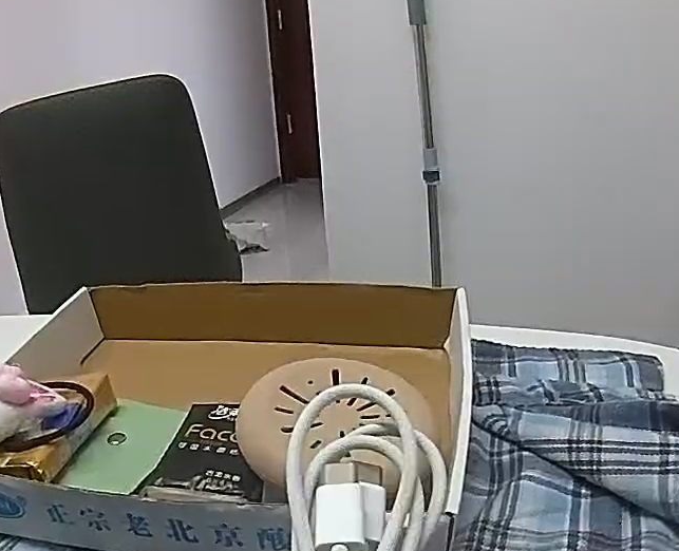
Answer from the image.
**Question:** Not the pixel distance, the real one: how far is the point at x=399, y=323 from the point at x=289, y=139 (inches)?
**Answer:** 156.2 in.

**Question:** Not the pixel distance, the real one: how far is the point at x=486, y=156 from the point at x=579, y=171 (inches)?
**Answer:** 7.5 in.

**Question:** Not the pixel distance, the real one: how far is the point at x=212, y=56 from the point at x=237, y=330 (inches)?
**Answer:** 132.1 in.

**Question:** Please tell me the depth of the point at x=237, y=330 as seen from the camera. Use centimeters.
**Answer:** 39.5 cm.

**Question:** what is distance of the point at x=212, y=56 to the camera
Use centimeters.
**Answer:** 343.6 cm.

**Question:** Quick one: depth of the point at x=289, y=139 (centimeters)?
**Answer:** 421.5 cm.

